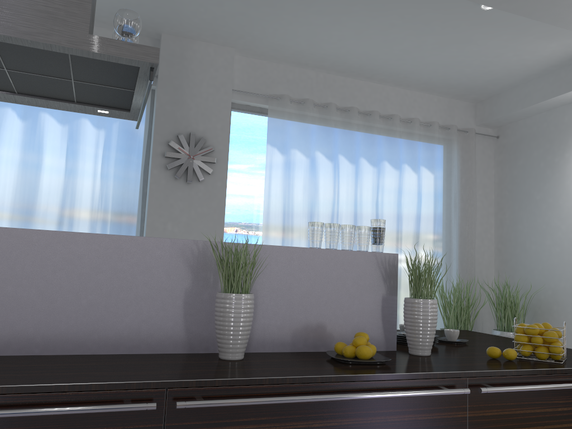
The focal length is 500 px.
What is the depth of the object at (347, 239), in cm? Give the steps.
Edges: (348, 224), (346, 249)
Real span ≈ 11.9 cm
Apparent span = √((348 - 346)² + (249 - 224)²) = 25 px
Depth = focal length · real span / apparent span = 500 · 11.9 / 25 = 238.0 cm
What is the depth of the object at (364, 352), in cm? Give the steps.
Edges: (355, 352), (373, 352)
Real span ≈ 6.9 cm
Apparent span = 373 - 355 = 18 px
Depth = focal length · real span / apparent span = 500 · 6.9 / 18 = 191.7 cm
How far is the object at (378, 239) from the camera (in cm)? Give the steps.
Edges: (378, 227), (376, 251)
Real span ≈ 11.8 cm
Apparent span = √((378 - 376)² + (251 - 227)²) = 24 px
Depth = focal length · real span / apparent span = 500 · 11.8 / 24 = 245.8 cm
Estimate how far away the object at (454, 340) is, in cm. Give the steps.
Edges: (438, 336), (468, 341)
Real span ≈ 16.3 cm
Apparent span = √((468 - 438)² + (341 - 336)²) = 30 px
Depth = focal length · real span / apparent span = 500 · 16.3 / 30 = 271.7 cm
